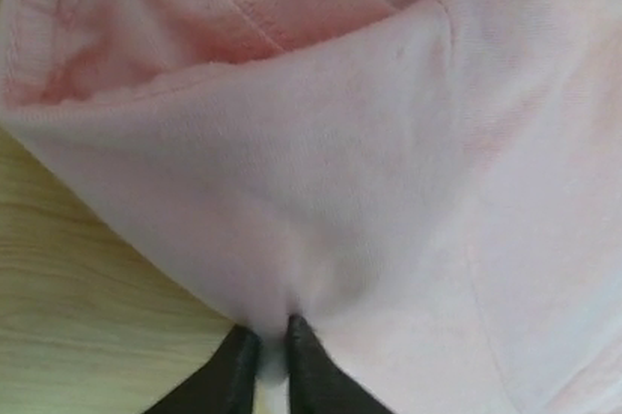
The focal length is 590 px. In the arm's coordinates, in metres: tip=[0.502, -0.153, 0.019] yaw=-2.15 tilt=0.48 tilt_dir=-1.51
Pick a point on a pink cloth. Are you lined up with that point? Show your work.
Pink cloth: at (434, 119)
Spot straight below the gripper: (270, 332)
Offset right in the image ≈ 0.038 m
Offset up in the image ≈ 0.052 m
Image right, in the arm's axes = (cos(yaw), sin(yaw)) = (cos(-2.15), sin(-2.15)) = (-0.547, -0.837)
Image up, in the arm's axes = (-sin(yaw), cos(yaw)) = (0.837, -0.547)
Move = offset right × image right + offset up × image up = 0.038 × (-0.547, -0.837) + 0.052 × (0.837, -0.547) = (0.023, -0.060) m
Goal = tip + move = (0.502, -0.153) + (0.023, -0.060) = (0.525, -0.213) m
Distance to move = √(0.023² + (-0.060)²) = 0.064 m
Lined up (within 0.02 m)? 0.064 ≥ 0.02, so no
